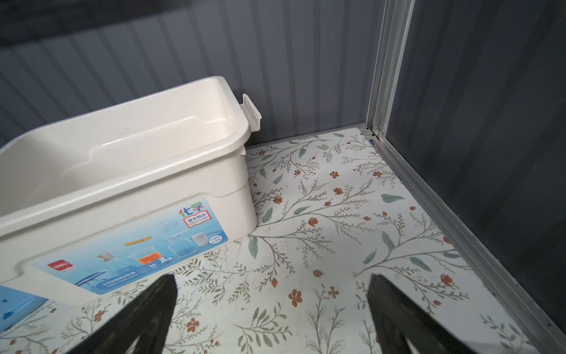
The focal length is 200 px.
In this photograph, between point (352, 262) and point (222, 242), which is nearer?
point (352, 262)

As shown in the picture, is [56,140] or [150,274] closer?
[150,274]

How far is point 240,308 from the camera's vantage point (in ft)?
0.79

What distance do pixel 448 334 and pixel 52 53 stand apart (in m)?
0.62

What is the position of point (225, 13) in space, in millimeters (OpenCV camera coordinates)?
(-84, -268, 357)

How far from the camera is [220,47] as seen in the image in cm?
38.9

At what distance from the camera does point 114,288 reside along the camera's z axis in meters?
0.27

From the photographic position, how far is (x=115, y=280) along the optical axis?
259 millimetres

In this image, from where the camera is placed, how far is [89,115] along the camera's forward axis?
321mm

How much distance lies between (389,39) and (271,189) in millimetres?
361

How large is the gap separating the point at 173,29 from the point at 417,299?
530mm

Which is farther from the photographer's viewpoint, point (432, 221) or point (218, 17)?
point (218, 17)

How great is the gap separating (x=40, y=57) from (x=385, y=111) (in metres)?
0.72

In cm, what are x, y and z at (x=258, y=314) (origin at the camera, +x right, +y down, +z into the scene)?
(-1.6, 15.7, 23.4)

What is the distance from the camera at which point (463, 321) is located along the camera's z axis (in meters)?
0.20

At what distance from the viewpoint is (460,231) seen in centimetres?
30.0

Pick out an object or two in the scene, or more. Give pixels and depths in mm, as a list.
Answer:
- floral table (337,233): 290 mm
- white bin (122,183): 170 mm

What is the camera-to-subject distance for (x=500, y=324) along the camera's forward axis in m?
0.19
